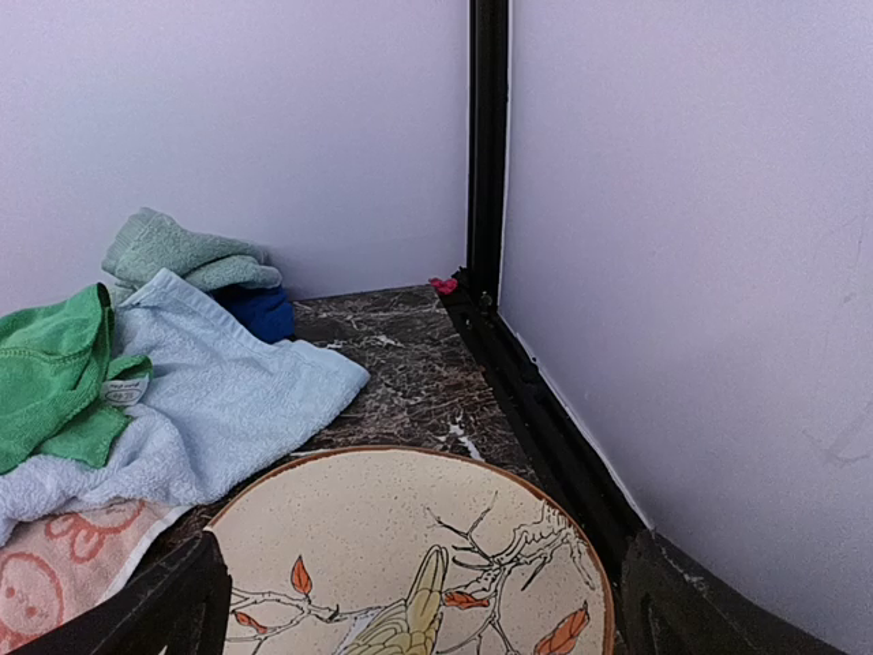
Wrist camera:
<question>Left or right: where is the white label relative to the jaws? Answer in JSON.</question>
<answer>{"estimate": "left"}</answer>
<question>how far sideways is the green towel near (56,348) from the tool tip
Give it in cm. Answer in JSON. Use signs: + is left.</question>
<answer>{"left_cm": 22.9}</answer>
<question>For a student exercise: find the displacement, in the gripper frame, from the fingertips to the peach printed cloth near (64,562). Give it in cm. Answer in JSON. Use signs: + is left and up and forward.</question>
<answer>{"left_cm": 19.0, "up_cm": -9.9, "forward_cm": 4.1}</answer>
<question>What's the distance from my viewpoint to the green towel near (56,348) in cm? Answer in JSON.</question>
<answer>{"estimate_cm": 22.8}</answer>
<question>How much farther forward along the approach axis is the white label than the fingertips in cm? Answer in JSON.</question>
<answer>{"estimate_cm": 13.8}</answer>
